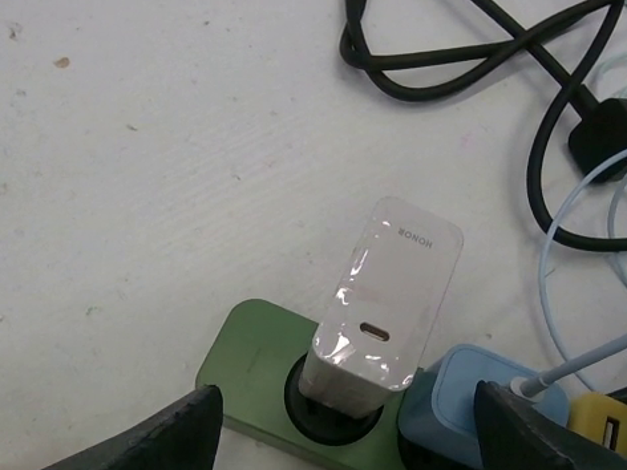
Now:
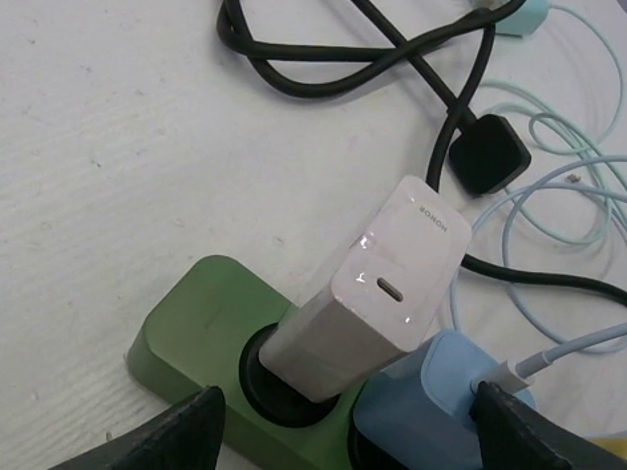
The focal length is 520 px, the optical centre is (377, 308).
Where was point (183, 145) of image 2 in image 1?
[307, 155]
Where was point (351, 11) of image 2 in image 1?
[471, 8]
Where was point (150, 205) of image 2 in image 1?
[278, 209]
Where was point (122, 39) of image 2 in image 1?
[261, 68]
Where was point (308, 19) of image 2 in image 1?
[427, 23]
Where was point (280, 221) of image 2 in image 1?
hidden
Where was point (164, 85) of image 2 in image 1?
[293, 104]
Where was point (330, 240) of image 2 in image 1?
hidden
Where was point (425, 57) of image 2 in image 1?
[547, 44]
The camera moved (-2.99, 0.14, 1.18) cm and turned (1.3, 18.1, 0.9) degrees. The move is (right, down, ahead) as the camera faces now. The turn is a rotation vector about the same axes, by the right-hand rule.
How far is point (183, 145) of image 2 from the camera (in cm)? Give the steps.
Match in image 1: (307, 155)
Lens distortion: small
With the camera's turn undone = (307, 155) rotated by (-1.3, -18.1, -0.9) degrees = (124, 156)
Disparity in x = 124 - 183 = -59 px
Pixels from centre = 124 - 377 = -253 px
Depth = (focal length · move right - pixels from centre · move ahead) / disparity = (520 · (-2.99) - (-253) · 1.18) / (-59) = (-1554.8 - (-298.54)) / (-59) = -1256.26 / (-59) = 21.3 cm
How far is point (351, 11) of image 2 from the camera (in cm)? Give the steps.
Match in image 1: (471, 8)
Lens distortion: small
With the camera's turn undone = (471, 8) rotated by (-1.3, -18.1, -0.9) degrees = (301, 25)
Disparity in x = 301 - 351 = -50 px
Pixels from centre = 301 - 377 = -76 px
Depth = (focal length · move right - pixels from centre · move ahead) / disparity = (520 · (-2.99) - (-76) · 1.18) / (-50) = (-1554.8 - (-89.68)) / (-50) = -1465.12 / (-50) = 29.3 cm
